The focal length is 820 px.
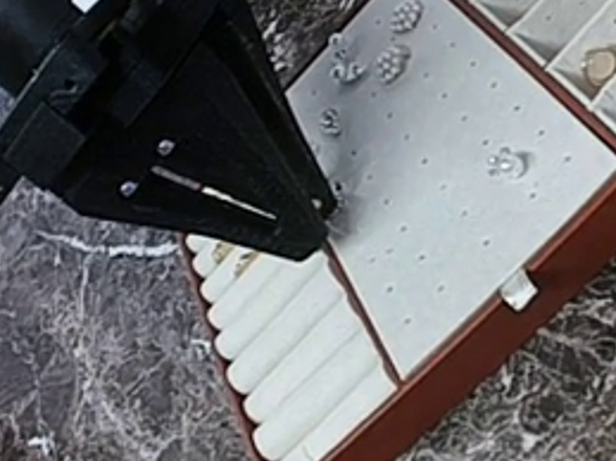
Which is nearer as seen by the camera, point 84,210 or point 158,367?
point 84,210

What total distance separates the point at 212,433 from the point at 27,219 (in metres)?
0.284

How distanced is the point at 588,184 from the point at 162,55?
0.118 m

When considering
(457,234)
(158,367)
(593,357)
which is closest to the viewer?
(593,357)

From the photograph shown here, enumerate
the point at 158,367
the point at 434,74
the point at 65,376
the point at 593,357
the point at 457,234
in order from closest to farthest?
the point at 593,357 → the point at 457,234 → the point at 434,74 → the point at 158,367 → the point at 65,376

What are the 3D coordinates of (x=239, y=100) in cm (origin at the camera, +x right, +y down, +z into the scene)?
(-2.0, -3.7, 23.3)

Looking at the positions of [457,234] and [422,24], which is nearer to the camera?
[457,234]

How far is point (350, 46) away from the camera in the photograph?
312 millimetres

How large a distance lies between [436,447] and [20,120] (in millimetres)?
153

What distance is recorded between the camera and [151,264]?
1.315 feet

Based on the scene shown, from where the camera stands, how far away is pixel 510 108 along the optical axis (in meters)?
0.241

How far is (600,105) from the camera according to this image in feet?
0.717

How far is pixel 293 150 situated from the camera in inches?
10.23

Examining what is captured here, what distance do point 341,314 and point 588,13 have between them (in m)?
0.129

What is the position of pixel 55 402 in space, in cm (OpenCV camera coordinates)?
(-13.5, 9.4, 41.9)

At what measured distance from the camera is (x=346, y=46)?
310 millimetres

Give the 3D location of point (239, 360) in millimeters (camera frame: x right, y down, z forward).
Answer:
(-25, 46, 289)

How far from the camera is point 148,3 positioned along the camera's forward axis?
0.219 metres

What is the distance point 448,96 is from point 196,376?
0.532 feet

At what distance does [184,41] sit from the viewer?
0.219m

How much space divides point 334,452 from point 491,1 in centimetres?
16.2

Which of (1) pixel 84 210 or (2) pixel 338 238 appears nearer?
(1) pixel 84 210

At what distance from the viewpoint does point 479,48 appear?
0.261 m
